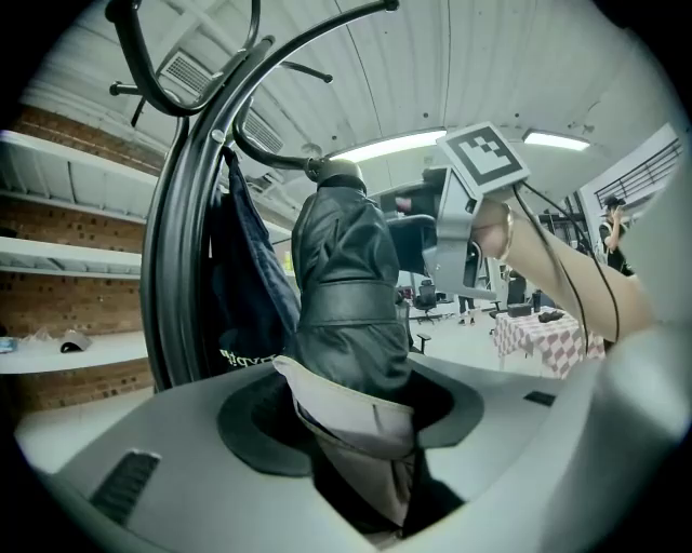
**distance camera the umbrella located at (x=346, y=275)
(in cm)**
8.6 cm.

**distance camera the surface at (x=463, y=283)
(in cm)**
12.8 cm.

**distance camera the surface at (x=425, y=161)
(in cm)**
194.8 cm.

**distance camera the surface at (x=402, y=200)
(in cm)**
14.0 cm.

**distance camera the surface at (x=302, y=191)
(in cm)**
241.5 cm.

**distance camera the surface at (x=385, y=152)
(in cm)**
135.8 cm.

